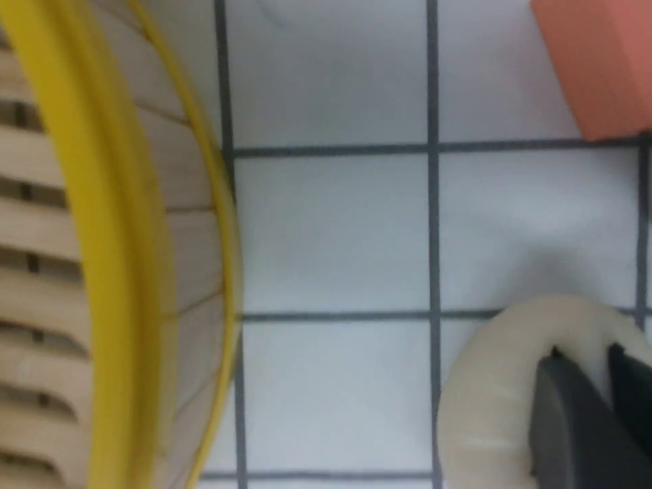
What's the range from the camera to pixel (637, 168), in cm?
That's 15 cm.
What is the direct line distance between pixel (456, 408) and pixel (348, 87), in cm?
That's roughly 8 cm.
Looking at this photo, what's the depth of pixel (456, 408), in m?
0.13 m from the camera.
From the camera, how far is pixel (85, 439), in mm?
Its depth is about 125 mm.
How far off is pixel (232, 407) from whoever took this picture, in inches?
Looks like 6 in.
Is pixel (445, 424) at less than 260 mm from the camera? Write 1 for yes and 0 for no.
1
